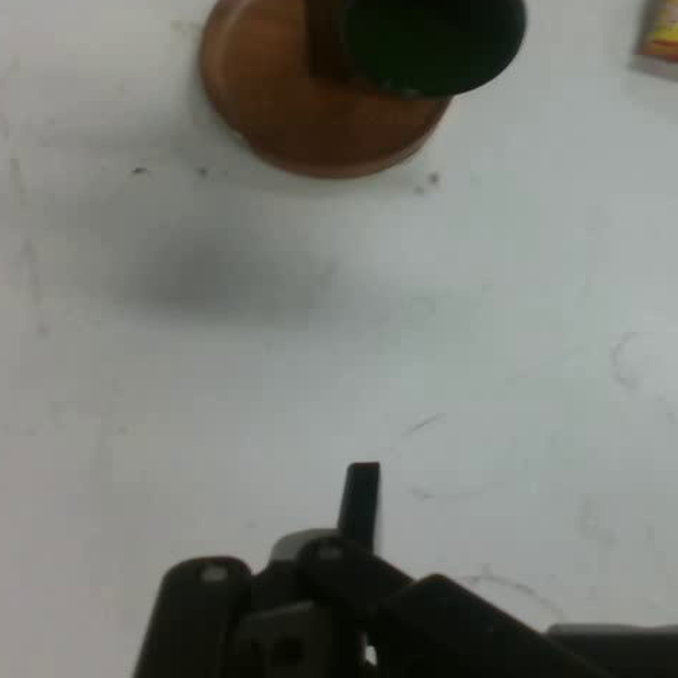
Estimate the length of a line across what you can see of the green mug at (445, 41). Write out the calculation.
True span ≈ 8.6 cm
Endpoints: (345, 41), (522, 41)
Apparent span = 522 − 345 = 177 px
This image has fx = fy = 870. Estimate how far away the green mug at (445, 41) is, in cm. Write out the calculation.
Depth = focal length × true span / apparent span = 870 × 8.6 / 177 = 42.3 cm
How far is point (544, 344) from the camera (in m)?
0.474
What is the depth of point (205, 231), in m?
0.484
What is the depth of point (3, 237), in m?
0.476
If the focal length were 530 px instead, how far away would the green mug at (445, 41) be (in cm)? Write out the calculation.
Depth = focal length × true span / apparent span = 530 × 8.6 / 177 = 25.8 cm
